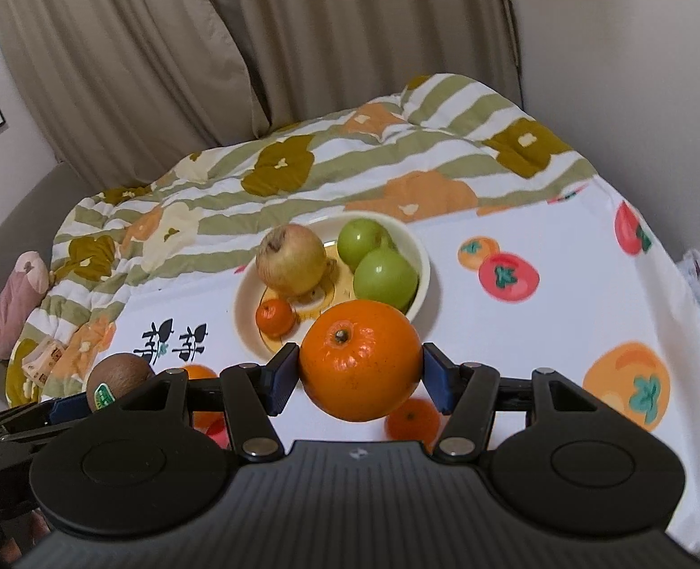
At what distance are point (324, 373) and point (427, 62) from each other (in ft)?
4.501

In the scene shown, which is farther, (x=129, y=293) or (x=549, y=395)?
(x=129, y=293)

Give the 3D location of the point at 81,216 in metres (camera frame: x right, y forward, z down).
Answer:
(-1.127, 1.045, -0.268)

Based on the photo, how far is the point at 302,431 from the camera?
10.13 inches

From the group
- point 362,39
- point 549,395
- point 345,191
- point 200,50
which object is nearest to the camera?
point 549,395

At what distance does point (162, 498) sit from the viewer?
3.9 centimetres

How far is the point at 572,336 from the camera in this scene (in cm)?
23.8

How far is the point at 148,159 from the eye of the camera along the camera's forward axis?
132.7 cm

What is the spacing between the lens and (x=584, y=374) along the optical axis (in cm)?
21.4

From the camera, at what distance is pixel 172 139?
1218 millimetres

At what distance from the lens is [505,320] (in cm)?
27.1

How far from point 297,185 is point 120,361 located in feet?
2.573

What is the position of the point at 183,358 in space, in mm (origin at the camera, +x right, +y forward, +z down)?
(-193, 347, 87)

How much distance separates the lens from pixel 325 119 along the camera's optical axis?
118.2 cm

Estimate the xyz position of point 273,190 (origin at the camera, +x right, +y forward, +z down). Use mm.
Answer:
(-218, 912, -265)

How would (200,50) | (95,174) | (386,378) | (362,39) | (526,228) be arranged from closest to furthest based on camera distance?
(386,378) < (526,228) < (200,50) < (362,39) < (95,174)

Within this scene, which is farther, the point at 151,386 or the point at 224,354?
the point at 224,354

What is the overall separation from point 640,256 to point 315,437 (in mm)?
345

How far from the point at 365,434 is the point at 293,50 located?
129.1cm

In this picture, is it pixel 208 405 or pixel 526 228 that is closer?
pixel 208 405

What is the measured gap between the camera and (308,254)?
0.314m

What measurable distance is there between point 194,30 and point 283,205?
0.768 m

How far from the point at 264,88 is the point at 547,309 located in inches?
48.28
